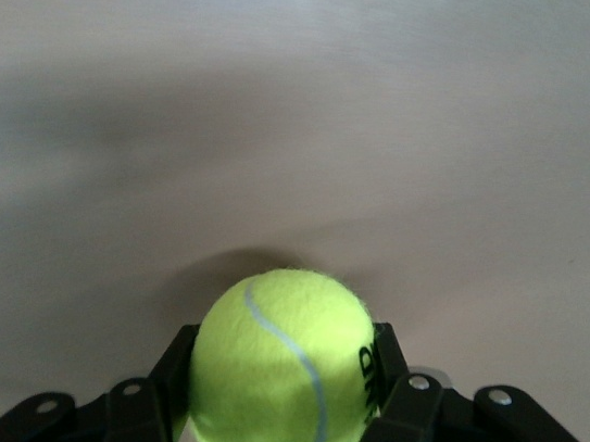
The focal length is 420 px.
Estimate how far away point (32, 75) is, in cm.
14.0
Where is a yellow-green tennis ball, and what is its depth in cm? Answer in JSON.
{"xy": [281, 360], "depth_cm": 11.7}
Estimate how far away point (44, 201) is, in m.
0.15
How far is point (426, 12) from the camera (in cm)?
15.6
